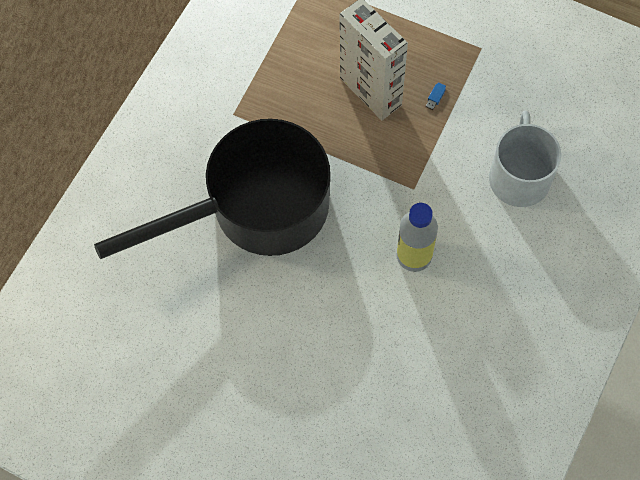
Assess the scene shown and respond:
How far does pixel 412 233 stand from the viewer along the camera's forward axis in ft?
4.931

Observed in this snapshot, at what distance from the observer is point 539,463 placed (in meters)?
1.509

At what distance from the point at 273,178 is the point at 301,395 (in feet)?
1.057

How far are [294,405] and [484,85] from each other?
55.9 cm

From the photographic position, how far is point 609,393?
233.5cm

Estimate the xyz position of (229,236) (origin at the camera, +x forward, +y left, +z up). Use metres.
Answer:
(1.619, 0.127, 0.005)

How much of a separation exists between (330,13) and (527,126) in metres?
0.373

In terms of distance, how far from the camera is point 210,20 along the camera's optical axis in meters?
1.770

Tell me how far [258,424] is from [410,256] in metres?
0.304

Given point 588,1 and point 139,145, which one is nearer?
point 139,145

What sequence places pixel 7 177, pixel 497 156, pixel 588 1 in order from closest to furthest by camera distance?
pixel 497 156
pixel 7 177
pixel 588 1

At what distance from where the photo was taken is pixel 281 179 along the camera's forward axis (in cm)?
166.3

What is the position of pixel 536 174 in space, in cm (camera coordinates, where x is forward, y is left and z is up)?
(165.8, -31.1, 9.4)

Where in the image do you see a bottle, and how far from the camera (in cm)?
(417, 238), 150.6 cm

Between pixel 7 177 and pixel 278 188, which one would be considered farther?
pixel 7 177

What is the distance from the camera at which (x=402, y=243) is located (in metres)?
1.541

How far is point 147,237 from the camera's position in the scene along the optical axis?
59.94 inches

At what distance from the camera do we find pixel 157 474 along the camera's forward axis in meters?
1.513

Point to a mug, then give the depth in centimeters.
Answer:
[525,162], 166.5 centimeters
